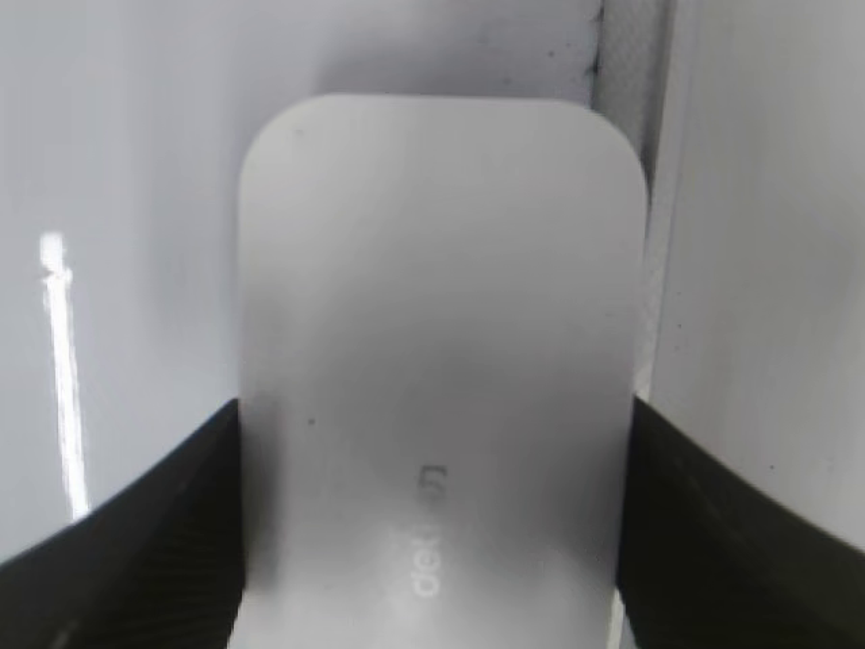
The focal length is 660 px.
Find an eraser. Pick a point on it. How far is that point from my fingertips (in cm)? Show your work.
Where the fingertips would meet: at (429, 438), depth: about 12.1 cm
Eraser: at (439, 338), depth: about 9.8 cm
Forward = object depth - fingertip depth = 9.8 - 12.1 = -2.3 cm
Right of the fingertips: about 0.2 cm
Down from the fingertips: about -2.0 cm
Straight-line distance = sqrt(forward^2 + right^2 + down^2) = sqrt((-2.3)^2 + 0.2^2 + (-2.0)^2) = 3.1 cm
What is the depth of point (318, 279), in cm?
9.8
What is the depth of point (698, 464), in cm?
9.3
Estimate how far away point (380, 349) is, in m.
0.099
